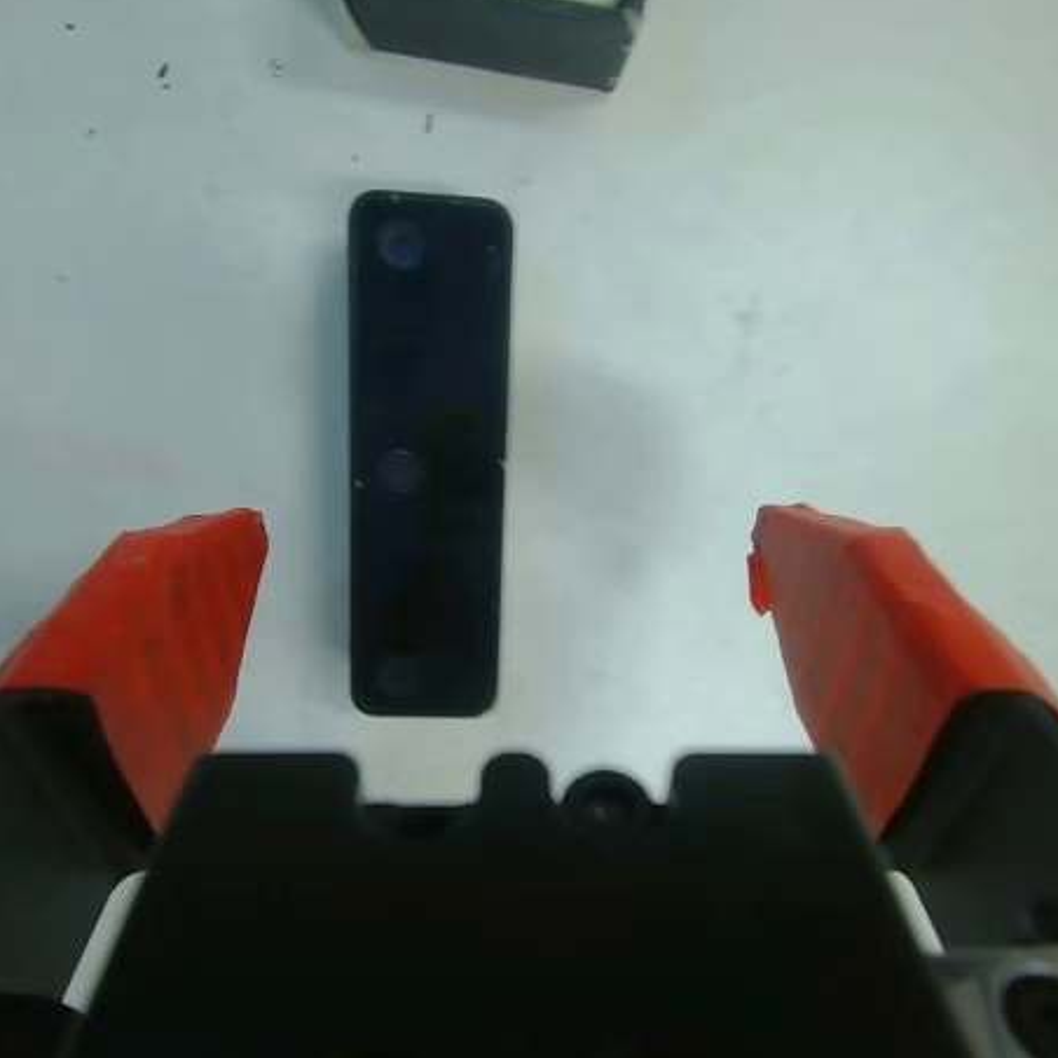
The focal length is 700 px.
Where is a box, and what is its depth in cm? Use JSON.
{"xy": [490, 24], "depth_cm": 11.1}
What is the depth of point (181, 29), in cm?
12.0
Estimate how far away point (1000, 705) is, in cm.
7.1
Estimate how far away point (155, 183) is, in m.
0.124
